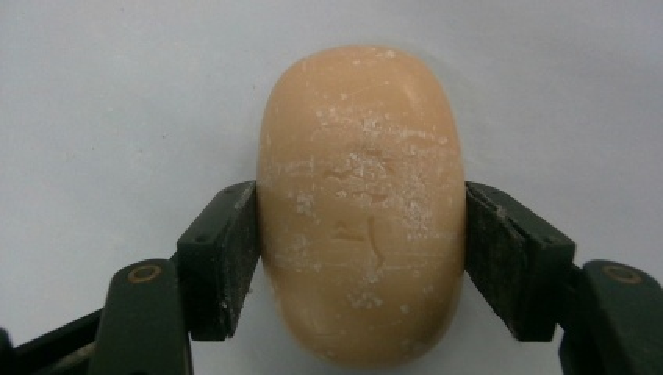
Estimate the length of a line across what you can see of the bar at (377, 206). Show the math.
Physical span ≈ 4.8 cm
Endpoints: (260, 206), (465, 206)
Span in the image = 465 − 260 = 205 px
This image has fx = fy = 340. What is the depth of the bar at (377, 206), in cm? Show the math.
Depth = focal length × physical span ÷ span in the image = 340 × 4.8 ÷ 205 = 8.0 cm
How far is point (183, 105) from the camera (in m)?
0.115
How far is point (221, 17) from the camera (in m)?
0.113
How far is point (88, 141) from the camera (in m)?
0.119
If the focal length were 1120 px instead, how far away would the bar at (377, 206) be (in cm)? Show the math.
Depth = focal length × physical span ÷ span in the image = 1120 × 4.8 ÷ 205 = 26.2 cm
